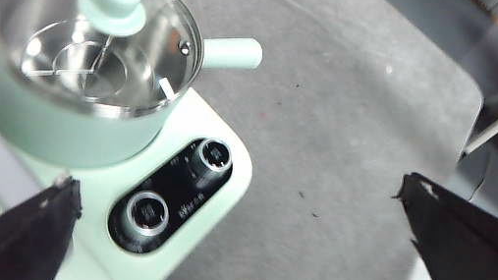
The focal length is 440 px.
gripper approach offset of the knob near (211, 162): 24.9 centimetres
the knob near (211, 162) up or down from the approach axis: Down
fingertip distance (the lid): 24.3 centimetres
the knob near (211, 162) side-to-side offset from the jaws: Left 2.9 centimetres
